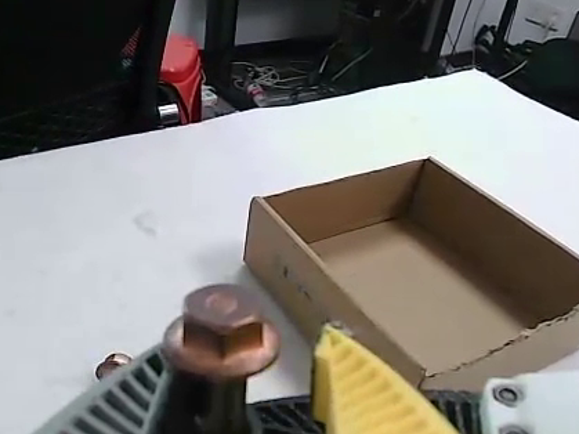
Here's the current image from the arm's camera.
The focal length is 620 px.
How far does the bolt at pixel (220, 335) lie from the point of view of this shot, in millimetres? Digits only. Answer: 106
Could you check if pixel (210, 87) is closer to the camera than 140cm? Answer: No
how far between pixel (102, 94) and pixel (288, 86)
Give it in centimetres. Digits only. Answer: 186.8
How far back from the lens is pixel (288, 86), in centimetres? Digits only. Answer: 264.5
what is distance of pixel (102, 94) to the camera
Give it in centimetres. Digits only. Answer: 83.4
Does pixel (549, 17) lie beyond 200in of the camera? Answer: No
